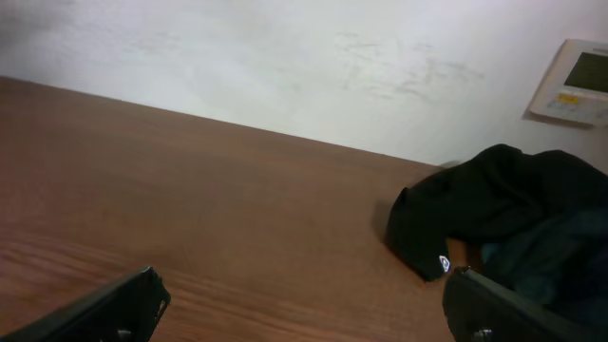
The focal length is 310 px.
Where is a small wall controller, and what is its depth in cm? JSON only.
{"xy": [575, 81], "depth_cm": 50.4}
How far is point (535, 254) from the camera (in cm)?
31.8
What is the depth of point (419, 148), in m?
0.609
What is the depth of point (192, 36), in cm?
56.2
